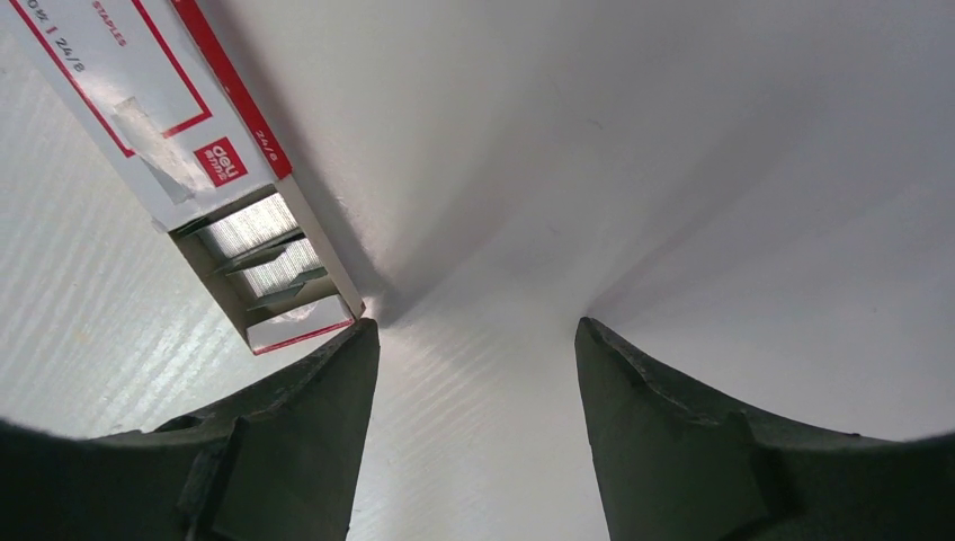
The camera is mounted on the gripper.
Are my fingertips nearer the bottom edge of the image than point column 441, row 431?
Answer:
no
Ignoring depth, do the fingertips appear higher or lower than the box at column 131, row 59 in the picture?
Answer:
lower
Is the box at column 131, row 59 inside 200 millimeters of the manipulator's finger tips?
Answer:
yes
